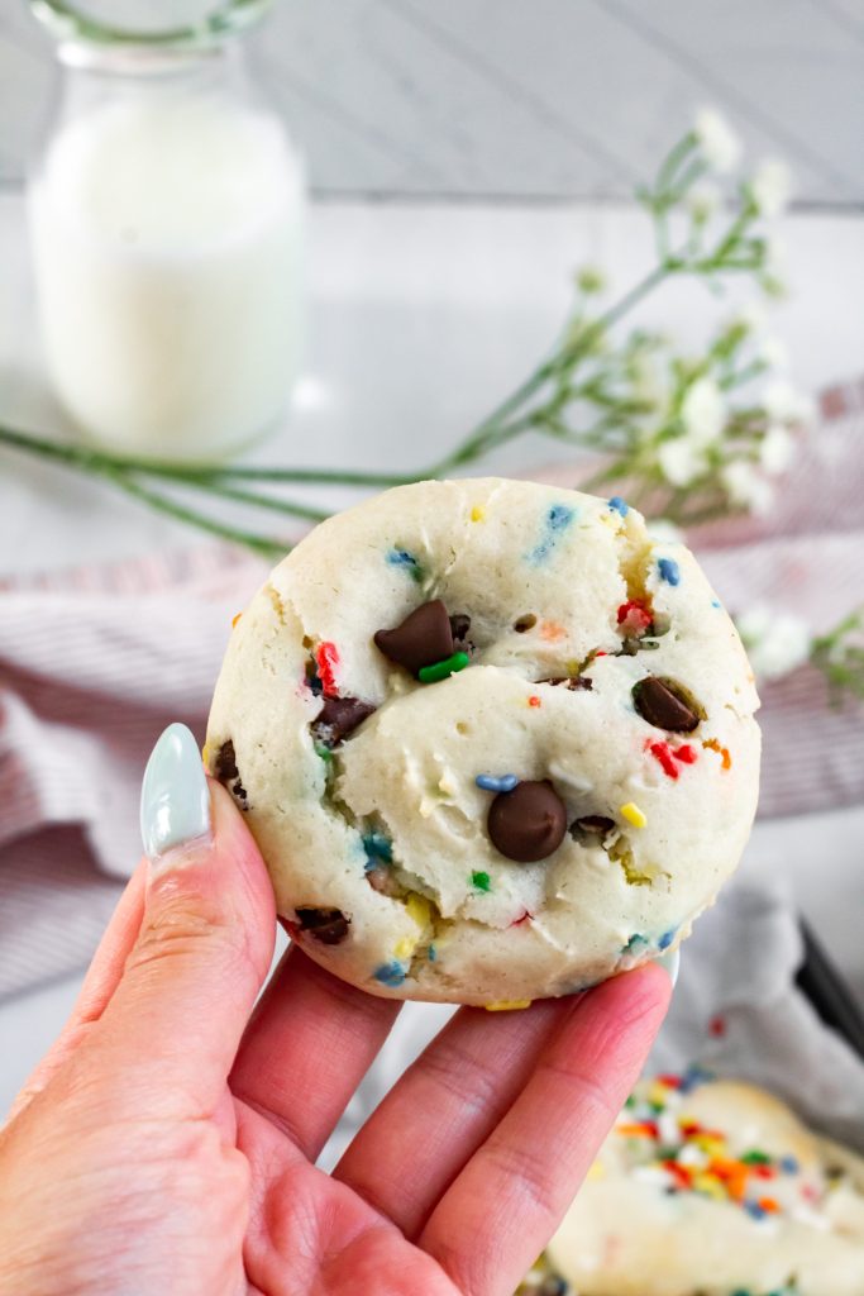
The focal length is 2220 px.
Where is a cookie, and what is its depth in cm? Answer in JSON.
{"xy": [487, 741], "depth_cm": 32.9}
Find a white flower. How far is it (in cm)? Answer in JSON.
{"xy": [773, 642], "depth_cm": 49.0}
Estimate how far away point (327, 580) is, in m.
0.338
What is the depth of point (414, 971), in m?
0.337
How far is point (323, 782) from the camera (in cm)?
33.2
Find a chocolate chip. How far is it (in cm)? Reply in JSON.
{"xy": [419, 638], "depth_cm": 33.2}
